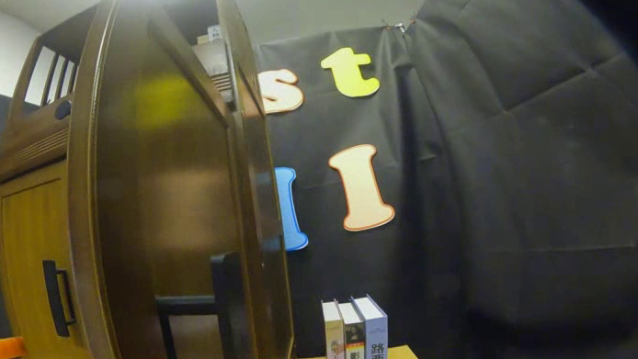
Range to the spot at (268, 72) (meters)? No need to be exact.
approx. 1.12 m
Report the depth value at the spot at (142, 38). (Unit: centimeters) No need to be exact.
approx. 15 cm
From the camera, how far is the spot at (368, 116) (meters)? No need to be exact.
approx. 1.01 m
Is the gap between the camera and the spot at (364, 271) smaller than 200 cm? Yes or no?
yes
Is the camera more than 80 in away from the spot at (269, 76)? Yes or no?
no
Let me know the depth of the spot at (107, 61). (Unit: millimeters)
approx. 113 mm
